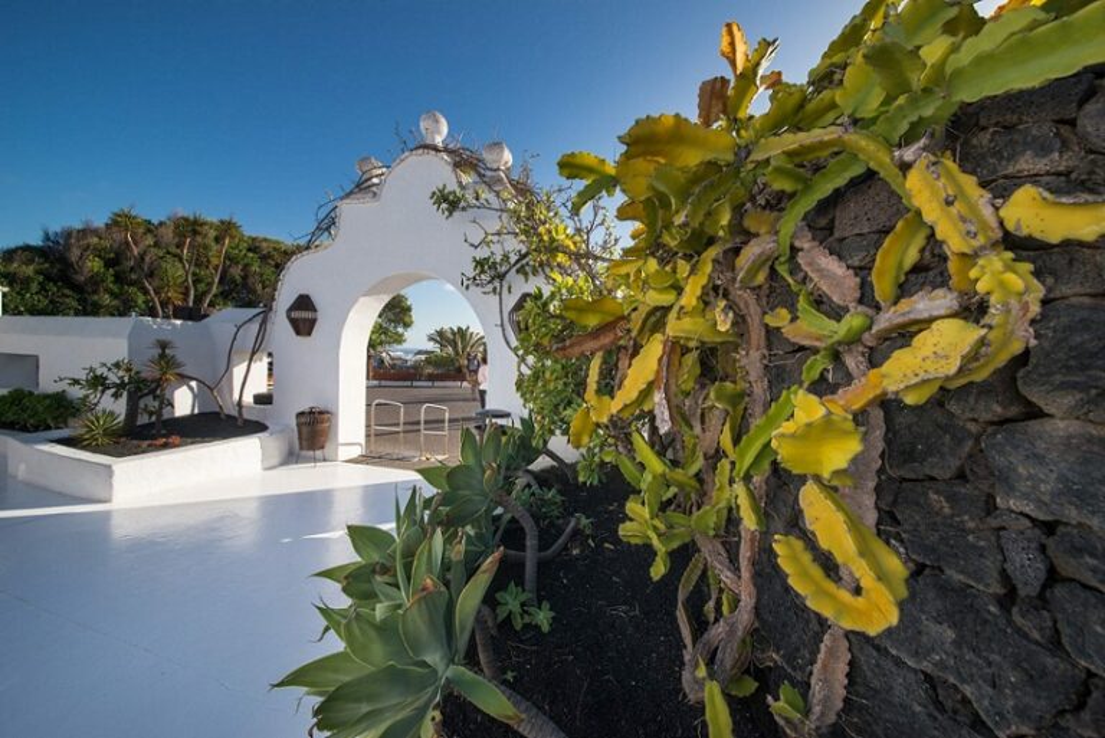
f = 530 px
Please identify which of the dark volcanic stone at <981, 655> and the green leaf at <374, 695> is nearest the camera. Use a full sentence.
When the dark volcanic stone at <981, 655> and the green leaf at <374, 695> are compared by distance to the camera, the closer is the dark volcanic stone.
